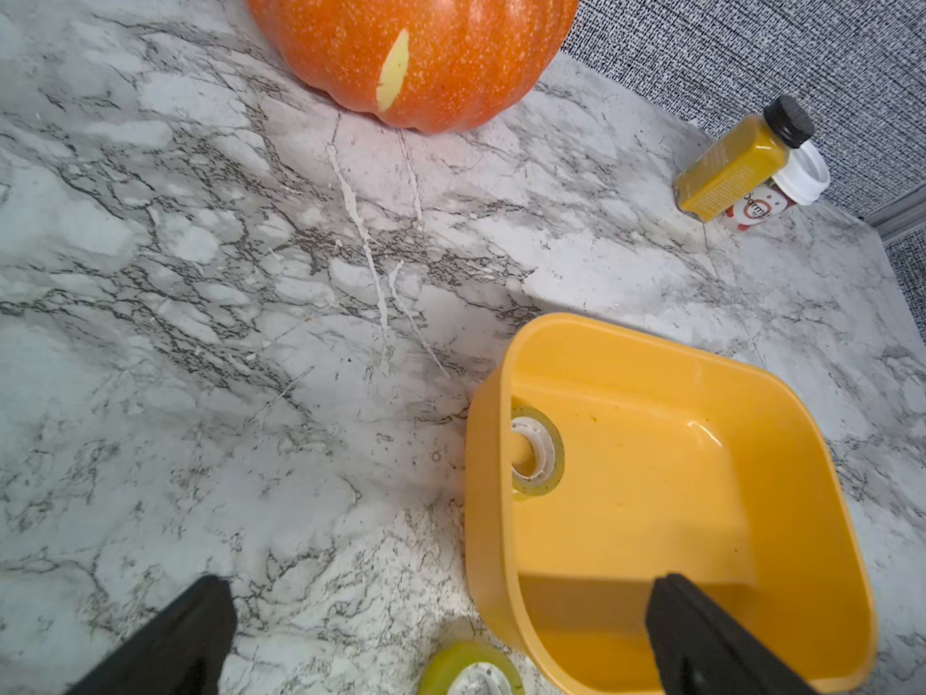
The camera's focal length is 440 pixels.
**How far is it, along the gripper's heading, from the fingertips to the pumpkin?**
About 21.1 centimeters.

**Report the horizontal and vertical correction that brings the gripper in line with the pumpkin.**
Left by 0.3 centimeters; up by 12.0 centimeters.

